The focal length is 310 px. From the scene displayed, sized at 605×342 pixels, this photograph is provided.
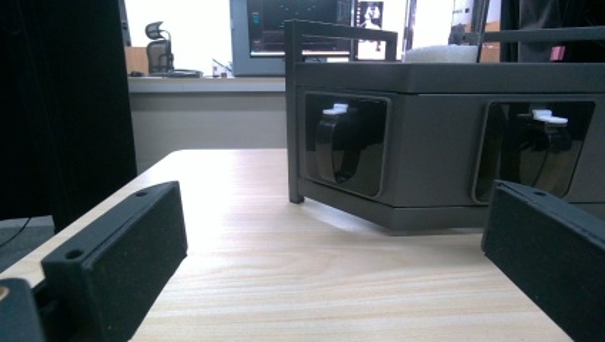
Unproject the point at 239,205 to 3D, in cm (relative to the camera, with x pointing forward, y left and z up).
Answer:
(25.4, 5.2, -2.8)

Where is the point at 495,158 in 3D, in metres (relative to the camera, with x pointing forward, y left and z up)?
(0.187, -0.117, 0.008)

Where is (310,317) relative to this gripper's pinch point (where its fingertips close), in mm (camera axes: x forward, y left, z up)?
(23, 6, -57)

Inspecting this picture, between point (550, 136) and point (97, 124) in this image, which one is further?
point (97, 124)

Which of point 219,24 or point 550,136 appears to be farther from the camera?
point 219,24

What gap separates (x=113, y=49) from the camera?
1201 mm

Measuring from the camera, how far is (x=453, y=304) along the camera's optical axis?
0.145 metres

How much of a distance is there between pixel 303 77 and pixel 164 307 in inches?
6.35

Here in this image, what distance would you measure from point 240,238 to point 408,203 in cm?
11.0

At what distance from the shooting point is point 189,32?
2.688 metres

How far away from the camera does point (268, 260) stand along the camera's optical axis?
179mm

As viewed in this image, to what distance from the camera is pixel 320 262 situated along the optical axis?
0.176 m

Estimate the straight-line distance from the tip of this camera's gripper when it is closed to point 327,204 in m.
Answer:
0.121

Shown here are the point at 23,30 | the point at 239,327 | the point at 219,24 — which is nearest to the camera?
the point at 239,327

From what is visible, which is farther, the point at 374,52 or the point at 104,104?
the point at 374,52

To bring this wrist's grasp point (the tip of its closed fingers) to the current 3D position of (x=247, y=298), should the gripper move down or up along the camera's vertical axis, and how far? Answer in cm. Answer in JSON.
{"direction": "down", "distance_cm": 5.3}

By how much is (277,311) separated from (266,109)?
154.3 cm

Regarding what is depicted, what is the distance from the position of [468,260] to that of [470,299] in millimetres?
39

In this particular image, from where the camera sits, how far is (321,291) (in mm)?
153

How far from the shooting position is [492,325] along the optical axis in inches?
5.18

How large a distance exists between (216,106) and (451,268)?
156.3 cm

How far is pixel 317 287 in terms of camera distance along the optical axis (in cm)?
15.6

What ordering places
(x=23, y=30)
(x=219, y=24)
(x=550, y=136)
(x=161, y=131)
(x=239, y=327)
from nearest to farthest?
(x=239, y=327) < (x=550, y=136) < (x=23, y=30) < (x=161, y=131) < (x=219, y=24)

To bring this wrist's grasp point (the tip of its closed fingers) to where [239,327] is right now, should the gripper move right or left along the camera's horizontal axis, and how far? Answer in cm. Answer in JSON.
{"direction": "left", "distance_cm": 3.6}

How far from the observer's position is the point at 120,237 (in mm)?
62

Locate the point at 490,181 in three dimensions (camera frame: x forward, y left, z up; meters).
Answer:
(0.192, -0.117, -0.006)

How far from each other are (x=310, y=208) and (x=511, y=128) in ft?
0.476
